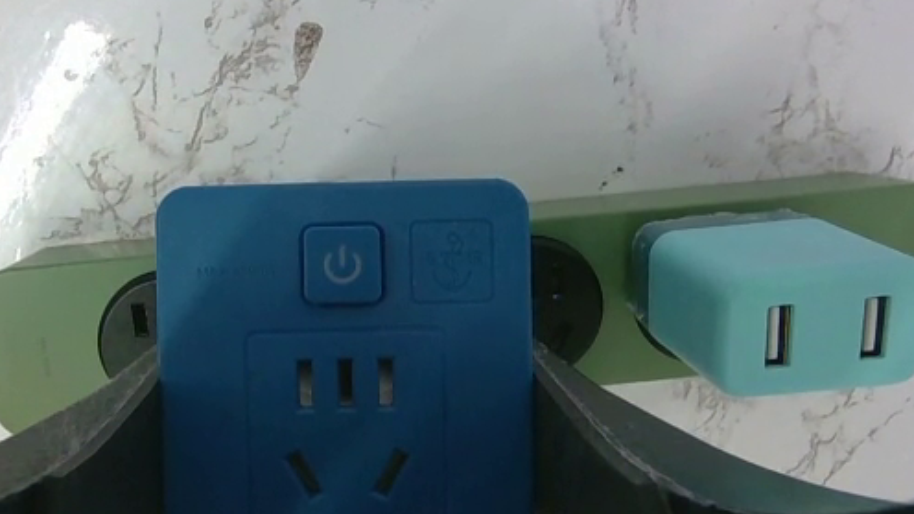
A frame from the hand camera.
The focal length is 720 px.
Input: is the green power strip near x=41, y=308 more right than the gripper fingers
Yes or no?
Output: No.
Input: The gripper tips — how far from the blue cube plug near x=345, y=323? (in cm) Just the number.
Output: 3.5
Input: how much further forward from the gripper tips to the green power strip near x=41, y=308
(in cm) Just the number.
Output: 2.4
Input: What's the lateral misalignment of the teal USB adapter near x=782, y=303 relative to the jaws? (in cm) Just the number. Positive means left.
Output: -8.0
